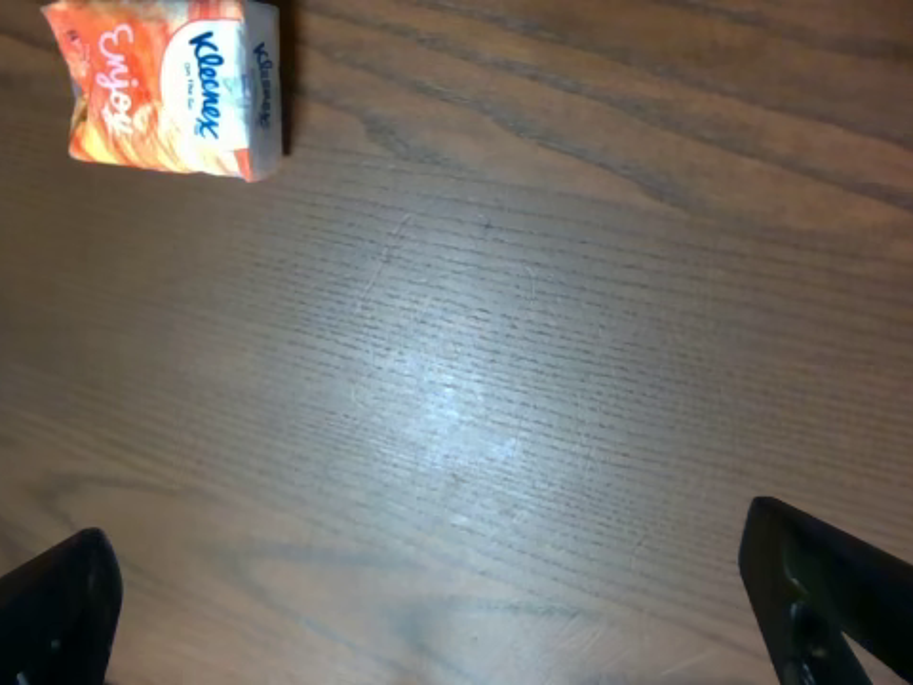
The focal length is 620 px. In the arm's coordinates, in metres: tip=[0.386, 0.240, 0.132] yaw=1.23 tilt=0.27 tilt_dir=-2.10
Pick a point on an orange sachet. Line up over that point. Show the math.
Orange sachet: pixel (170, 59)
Spot straight below the gripper: (515, 297)
Offset right in the image ≈ -0.102 m
Offset up in the image ≈ 0.076 m
Image right, in the arm's axes = (cos(yaw), sin(yaw)) = (cos(1.23), sin(1.23)) = (0.334, 0.942)
Image up, in the arm's axes = (-sin(yaw), cos(yaw)) = (-0.942, 0.334)
Move = offset right * image right + offset up * image up = -0.102 * (0.334, 0.942) + 0.076 * (-0.942, 0.334) = (-0.106, -0.071) m
Goal = tip + move = (0.386, 0.240) + (-0.106, -0.071) = (0.280, 0.169) m
Distance to move = sqrt((-0.106)^2 + (-0.071)^2) = 0.128 m
Already lined up (within 0.02 m)? 0.128 >= 0.02, so no
